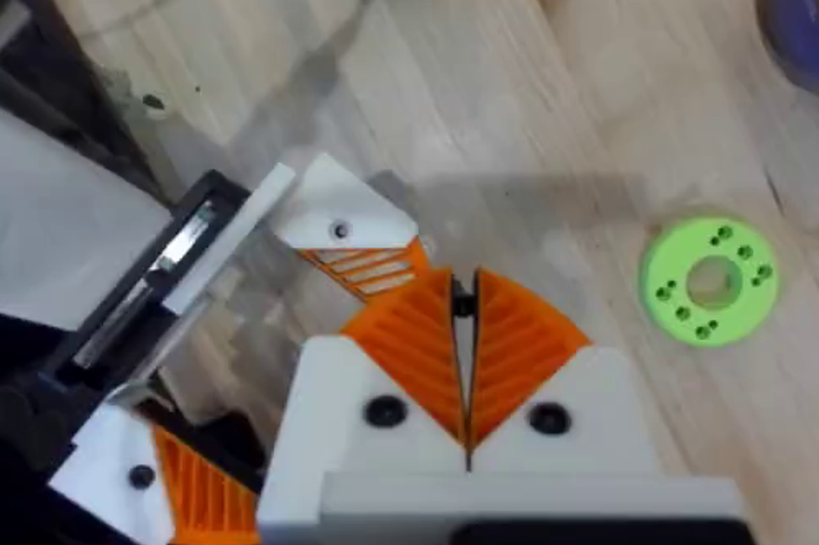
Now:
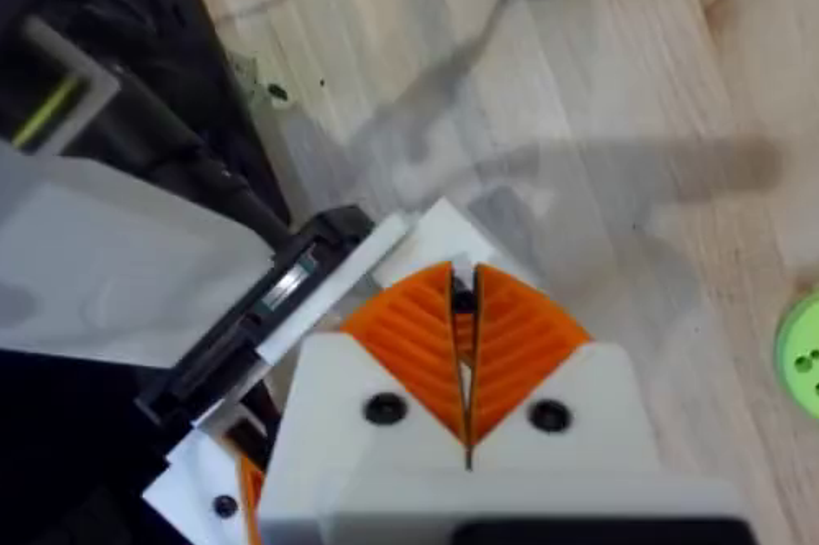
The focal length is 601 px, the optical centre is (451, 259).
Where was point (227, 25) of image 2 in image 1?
[93, 41]
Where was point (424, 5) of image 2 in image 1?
[289, 8]
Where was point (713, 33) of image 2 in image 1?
[547, 14]
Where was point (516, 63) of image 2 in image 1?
[381, 55]
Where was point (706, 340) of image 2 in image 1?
[582, 287]
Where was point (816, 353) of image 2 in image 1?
[672, 283]
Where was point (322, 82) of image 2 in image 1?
[198, 89]
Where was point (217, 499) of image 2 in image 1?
[133, 470]
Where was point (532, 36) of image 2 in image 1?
[393, 30]
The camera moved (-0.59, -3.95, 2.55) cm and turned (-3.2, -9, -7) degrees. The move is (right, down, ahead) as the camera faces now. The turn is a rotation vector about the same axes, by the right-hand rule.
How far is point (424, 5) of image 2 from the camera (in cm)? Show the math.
Match in image 1: (289, 8)
Lens distortion: small
With the camera's turn undone = (289, 8) rotated by (3.2, 9, 7) degrees = (417, -38)
Shift in y = -38 - 5 = -43 px
Pixels from centre = -38 - 259 = -297 px
Depth = (focal length · move down - pixels from centre · move ahead) / shift = (601 · (-3.95) - (-297) · 2.55) / (-43) = (-2373.95 - (-757.35)) / (-43) = -1616.6 / (-43) = 37.6 cm
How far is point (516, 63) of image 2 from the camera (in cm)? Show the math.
Match in image 1: (381, 55)
Lens distortion: small
With the camera's turn undone = (381, 55) rotated by (3.2, 9, 7) degrees = (503, 16)
Shift in y = 16 - 63 = -47 px
Pixels from centre = 16 - 259 = -243 px
Depth = (focal length · move down - pixels from centre · move ahead) / shift = (601 · (-3.95) - (-243) · 2.55) / (-47) = (-2373.95 - (-619.65)) / (-47) = -1754.3 / (-47) = 37.3 cm
